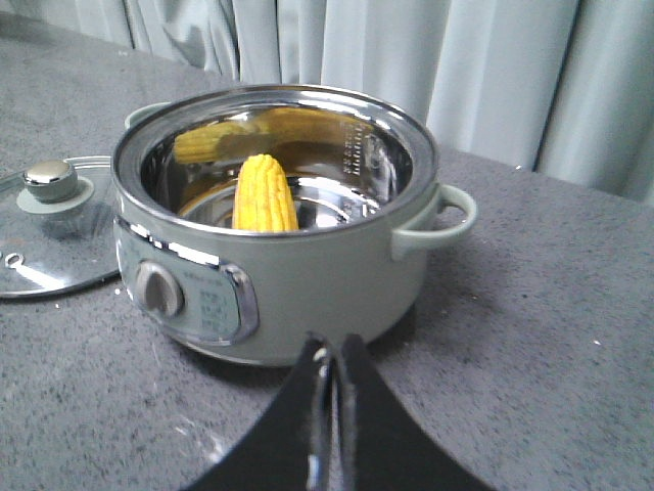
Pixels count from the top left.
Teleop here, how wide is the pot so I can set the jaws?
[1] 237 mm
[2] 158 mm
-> [1]
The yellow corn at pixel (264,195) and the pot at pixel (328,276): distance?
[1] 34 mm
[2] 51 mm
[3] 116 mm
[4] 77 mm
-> [3]
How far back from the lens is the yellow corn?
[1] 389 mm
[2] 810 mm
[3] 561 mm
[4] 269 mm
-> [1]
